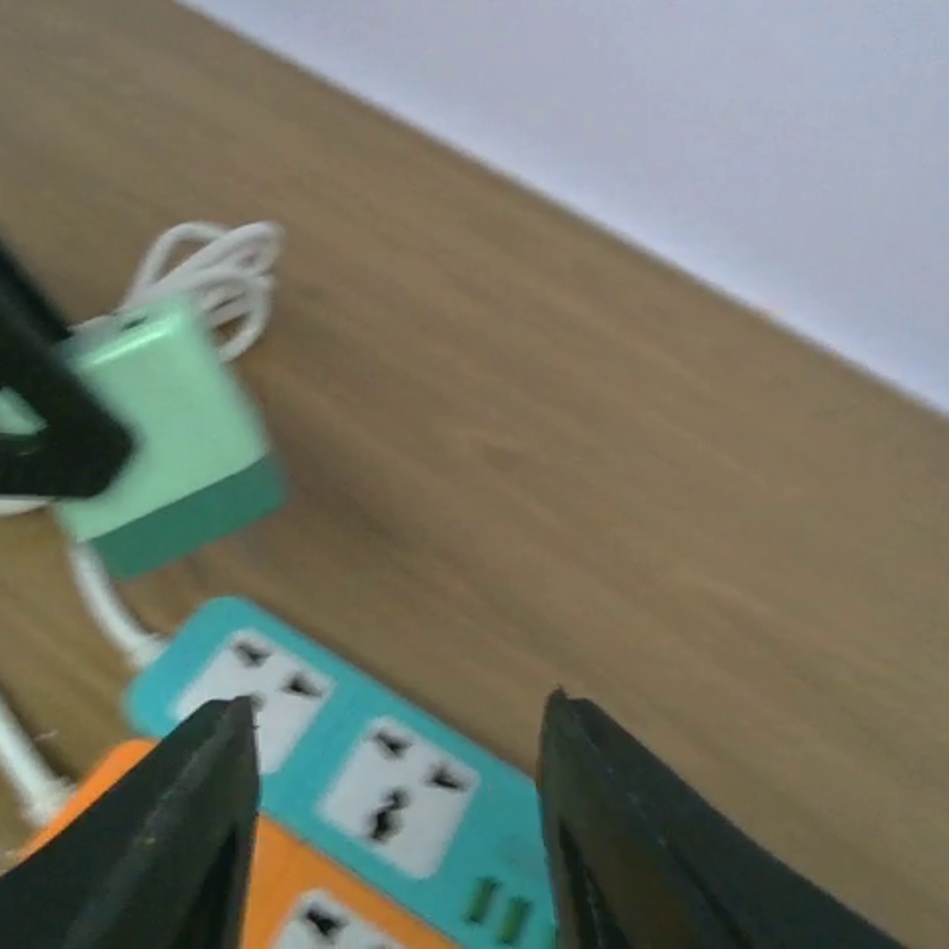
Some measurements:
If some code reports x(the green adapter near (202,475)) < x(the teal power strip near (368,779)) for this photo, which way across the image, left or right, does its x-axis run? Answer: right
If you tore the picture into two strips with a vertical tear separating the teal power strip near (368,779) from the green adapter near (202,475), which strip would the teal power strip near (368,779) be on, the right or left strip? Answer: right
